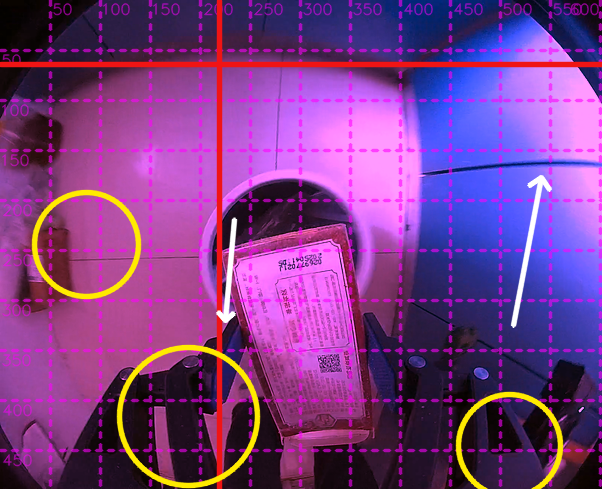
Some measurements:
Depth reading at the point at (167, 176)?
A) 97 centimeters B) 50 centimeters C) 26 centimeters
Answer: B)
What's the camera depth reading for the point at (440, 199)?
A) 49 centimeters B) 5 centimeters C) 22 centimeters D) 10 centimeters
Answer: A)
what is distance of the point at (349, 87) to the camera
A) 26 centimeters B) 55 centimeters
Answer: B)
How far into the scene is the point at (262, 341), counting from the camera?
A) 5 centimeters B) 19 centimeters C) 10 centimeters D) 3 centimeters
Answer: C)
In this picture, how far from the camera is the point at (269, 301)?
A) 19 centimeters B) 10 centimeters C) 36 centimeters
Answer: B)
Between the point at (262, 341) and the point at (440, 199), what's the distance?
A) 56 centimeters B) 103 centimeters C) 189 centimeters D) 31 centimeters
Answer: A)
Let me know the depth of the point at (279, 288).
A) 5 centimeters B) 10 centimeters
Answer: B)
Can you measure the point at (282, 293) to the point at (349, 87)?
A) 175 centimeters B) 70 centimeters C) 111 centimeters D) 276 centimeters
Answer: B)
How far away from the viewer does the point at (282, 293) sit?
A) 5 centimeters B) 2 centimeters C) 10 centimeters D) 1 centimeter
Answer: C)
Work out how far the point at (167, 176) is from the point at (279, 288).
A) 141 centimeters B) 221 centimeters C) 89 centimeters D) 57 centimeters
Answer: D)
